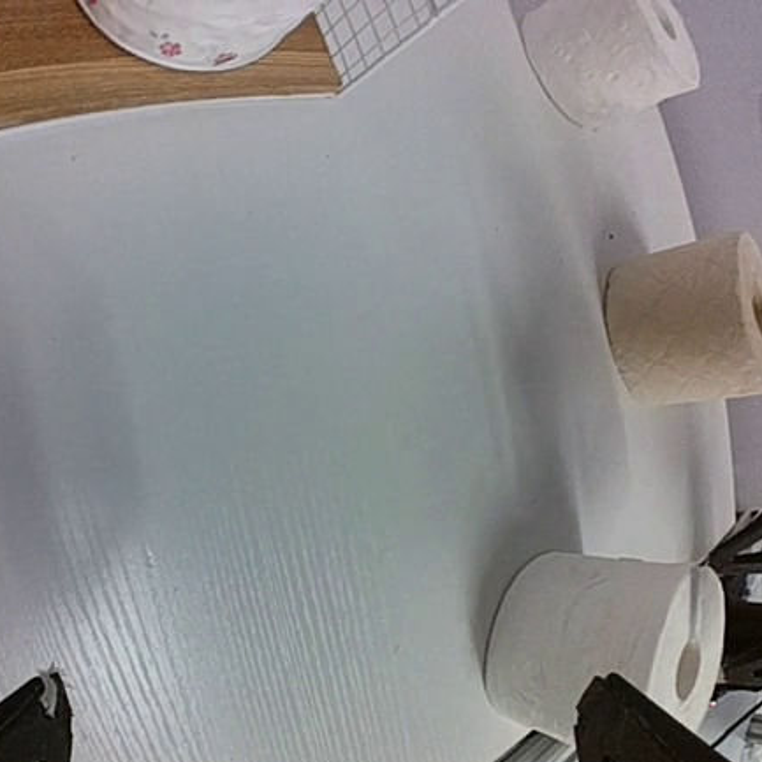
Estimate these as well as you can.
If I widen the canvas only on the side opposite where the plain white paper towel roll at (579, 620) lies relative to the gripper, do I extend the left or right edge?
left
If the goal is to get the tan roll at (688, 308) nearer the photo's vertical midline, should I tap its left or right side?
right
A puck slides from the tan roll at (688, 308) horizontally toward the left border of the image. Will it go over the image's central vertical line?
yes
